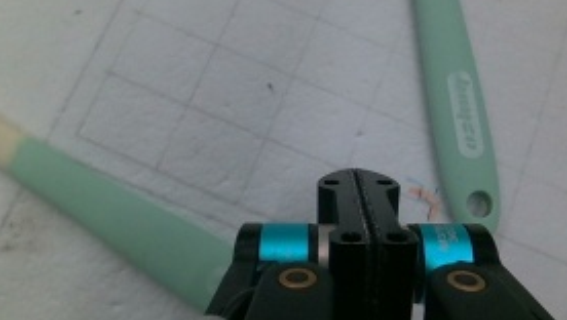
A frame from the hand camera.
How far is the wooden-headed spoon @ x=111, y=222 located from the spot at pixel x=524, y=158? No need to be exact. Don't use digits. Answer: Twelve centimetres
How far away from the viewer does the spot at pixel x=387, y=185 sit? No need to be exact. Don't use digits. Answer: Nine centimetres
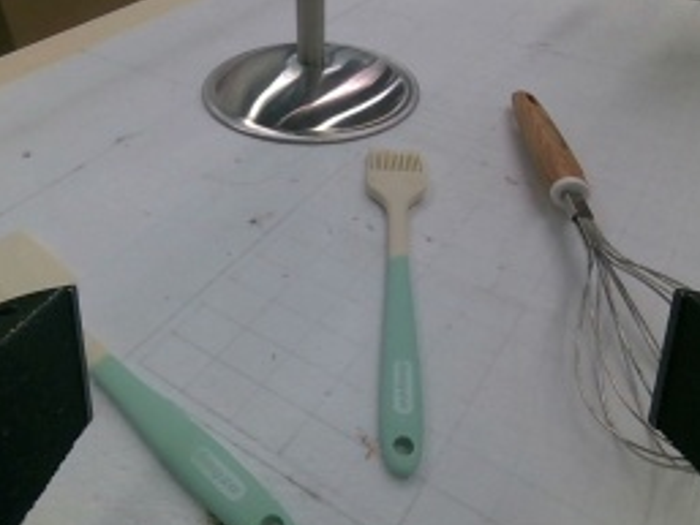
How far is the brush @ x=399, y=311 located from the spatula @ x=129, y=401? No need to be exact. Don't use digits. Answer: Eleven centimetres
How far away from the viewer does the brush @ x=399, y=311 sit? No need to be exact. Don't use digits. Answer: Twenty-five centimetres
